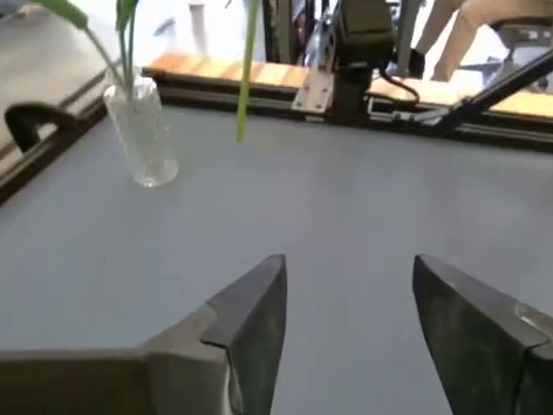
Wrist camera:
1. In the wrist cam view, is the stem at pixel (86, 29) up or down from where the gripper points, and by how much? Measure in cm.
Around 8.9cm up, I think.
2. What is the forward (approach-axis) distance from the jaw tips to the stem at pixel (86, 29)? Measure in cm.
About 26.1cm.
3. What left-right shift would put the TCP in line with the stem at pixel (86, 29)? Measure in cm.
Estimate: 21.0cm to the left.
